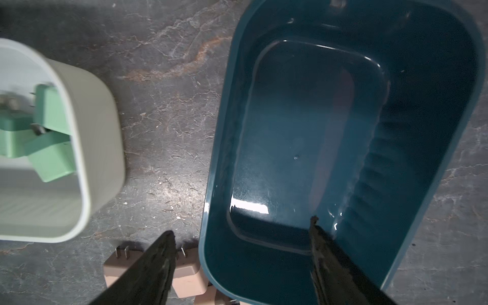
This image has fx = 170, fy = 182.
> In the wrist camera image, does the gripper need to move up or down to point straight at the dark teal plastic tub at (353, 84)?
up
> Please report the left/right offset of the dark teal plastic tub at (353, 84) from the gripper. Use centimetres.
right: 11.4
> How far in front of the tool tip does the dark teal plastic tub at (353, 84) sit along the approach axis, ignoring sideways offset (centimetres)? Number only.
12.2
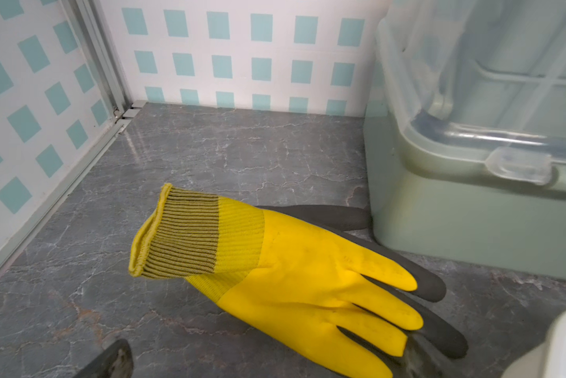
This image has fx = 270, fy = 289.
> Please report the left/right offset of the yellow rubber glove at (275, 268) from the gripper. Use centimetres.
right: 0.9
> How far in front of the tool tip does the yellow rubber glove at (275, 268) sit along the approach axis, ignoring sideways offset (centimetres)? Number only.
9.7
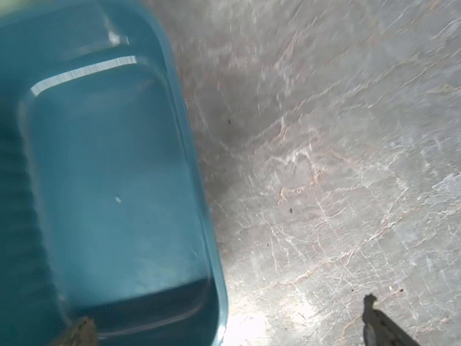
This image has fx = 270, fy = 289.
> Please report the left/right offset of the dark teal plastic tub at (79, 214) from the gripper. Use centimetres.
left: 13.3
> How far in front of the tool tip does the dark teal plastic tub at (79, 214) sit along the approach axis, ignoring sideways offset (centimetres)? Number only.
13.8
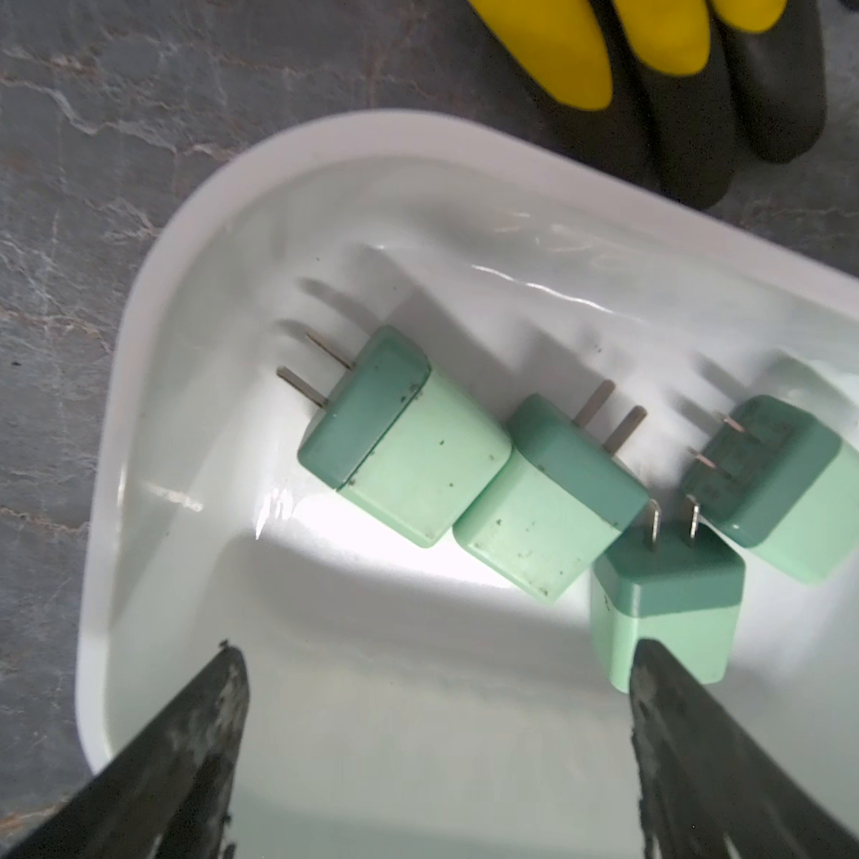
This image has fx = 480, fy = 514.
> Please report the left/right offset of the shallow white plastic tub at (437, 735) from the gripper. Use centimetres.
right: 0.3
> How far in front of the tool tip does the shallow white plastic tub at (437, 735) sit along the approach axis, ignoring sideways offset (centimetres)? Number only.
3.6
